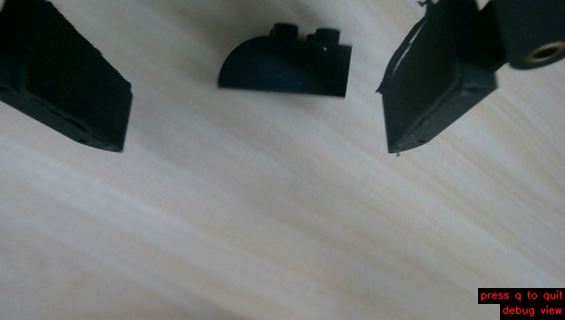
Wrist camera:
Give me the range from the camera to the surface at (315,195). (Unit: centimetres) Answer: 15.5 cm
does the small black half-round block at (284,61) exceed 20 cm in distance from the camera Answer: No
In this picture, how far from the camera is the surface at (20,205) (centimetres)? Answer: 13.7 cm
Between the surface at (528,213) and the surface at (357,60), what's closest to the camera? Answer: The surface at (357,60)
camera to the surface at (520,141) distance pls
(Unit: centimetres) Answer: 16.2 cm
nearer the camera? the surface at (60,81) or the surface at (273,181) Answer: The surface at (60,81)
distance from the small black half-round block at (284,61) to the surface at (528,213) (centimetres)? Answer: 18.3 cm
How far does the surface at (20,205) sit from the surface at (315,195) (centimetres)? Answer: 14.4 cm
